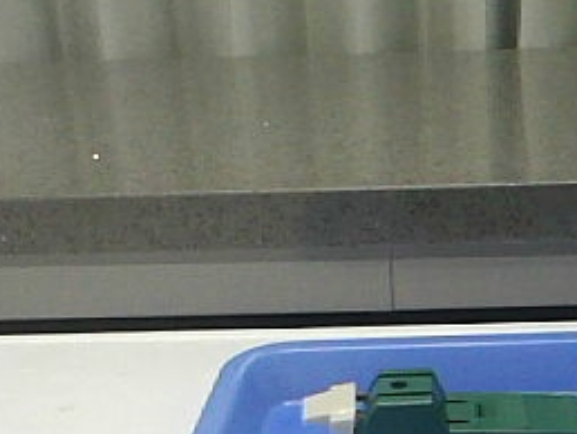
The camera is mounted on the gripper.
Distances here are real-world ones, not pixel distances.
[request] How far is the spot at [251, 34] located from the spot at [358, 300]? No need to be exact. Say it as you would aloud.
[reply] five hundred sixty-seven millimetres
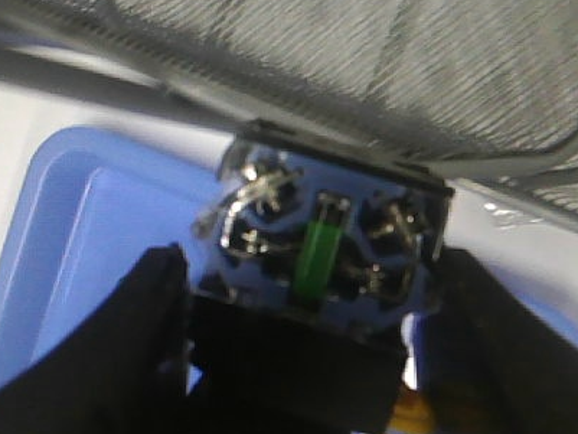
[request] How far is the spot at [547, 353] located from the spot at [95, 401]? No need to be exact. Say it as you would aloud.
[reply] fifty-one millimetres
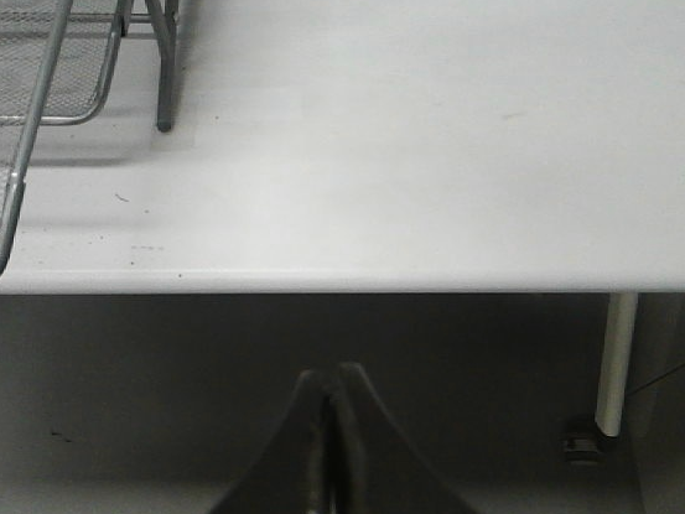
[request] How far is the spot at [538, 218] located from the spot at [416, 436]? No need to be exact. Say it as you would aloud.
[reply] seven hundred seventy-four millimetres
